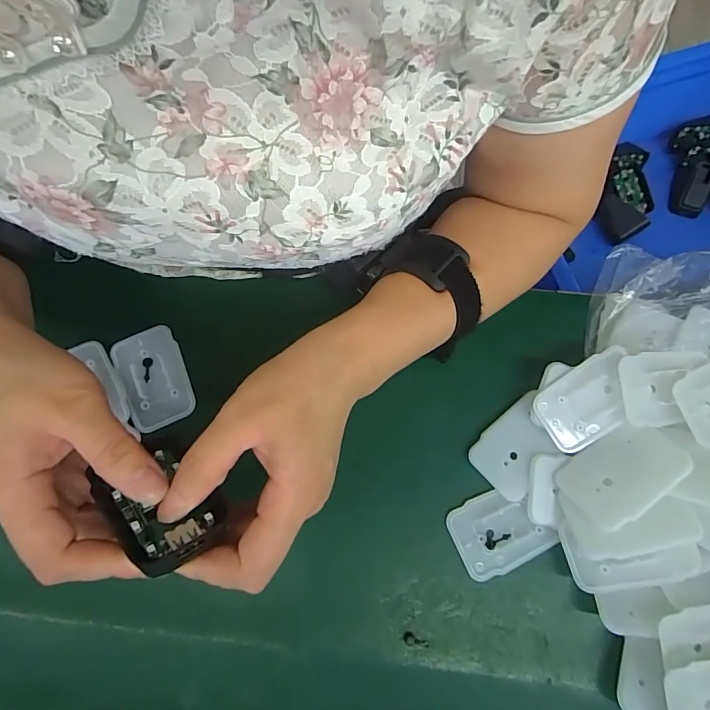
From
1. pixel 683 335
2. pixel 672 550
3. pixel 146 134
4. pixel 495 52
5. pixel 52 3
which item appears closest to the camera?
pixel 52 3

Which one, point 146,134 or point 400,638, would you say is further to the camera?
point 400,638

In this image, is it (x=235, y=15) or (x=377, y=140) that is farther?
(x=377, y=140)

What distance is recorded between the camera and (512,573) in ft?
0.875

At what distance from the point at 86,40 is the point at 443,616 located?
0.317 m

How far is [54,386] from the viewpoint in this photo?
19.6cm

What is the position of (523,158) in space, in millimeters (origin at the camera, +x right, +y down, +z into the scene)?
(100, -117, 260)

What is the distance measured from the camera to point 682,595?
0.244 meters

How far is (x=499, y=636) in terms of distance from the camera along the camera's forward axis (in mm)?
256

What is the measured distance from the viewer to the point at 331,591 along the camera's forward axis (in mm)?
268

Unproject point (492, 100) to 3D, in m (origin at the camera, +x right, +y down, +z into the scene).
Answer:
(0.058, -0.107, 0.183)

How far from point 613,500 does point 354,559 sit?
15.8 centimetres

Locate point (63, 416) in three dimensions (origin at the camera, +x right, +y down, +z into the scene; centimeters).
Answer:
(-12.7, 2.7, 19.0)

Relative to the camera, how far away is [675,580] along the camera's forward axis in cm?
24.5

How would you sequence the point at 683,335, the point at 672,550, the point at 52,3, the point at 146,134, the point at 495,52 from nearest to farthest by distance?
1. the point at 52,3
2. the point at 495,52
3. the point at 146,134
4. the point at 672,550
5. the point at 683,335

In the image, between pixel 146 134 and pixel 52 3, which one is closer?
pixel 52 3

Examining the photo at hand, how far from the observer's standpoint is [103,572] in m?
0.185

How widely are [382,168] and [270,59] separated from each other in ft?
0.184

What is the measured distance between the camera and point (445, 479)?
28.2 cm

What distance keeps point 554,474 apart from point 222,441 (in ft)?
0.672

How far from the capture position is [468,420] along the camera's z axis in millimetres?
292

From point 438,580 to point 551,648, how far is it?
0.073m

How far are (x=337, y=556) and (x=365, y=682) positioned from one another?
0.068 meters
